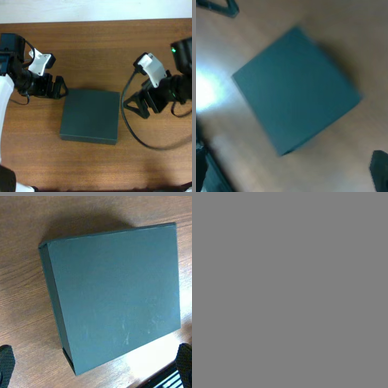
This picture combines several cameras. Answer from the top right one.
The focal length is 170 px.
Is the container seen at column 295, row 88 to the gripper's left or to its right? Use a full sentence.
In the photo, the container seen at column 295, row 88 is found to the right of the gripper.

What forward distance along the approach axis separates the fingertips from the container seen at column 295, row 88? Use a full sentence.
The gripper's remaining advance to be level with the container seen at column 295, row 88 is 0.24 m.

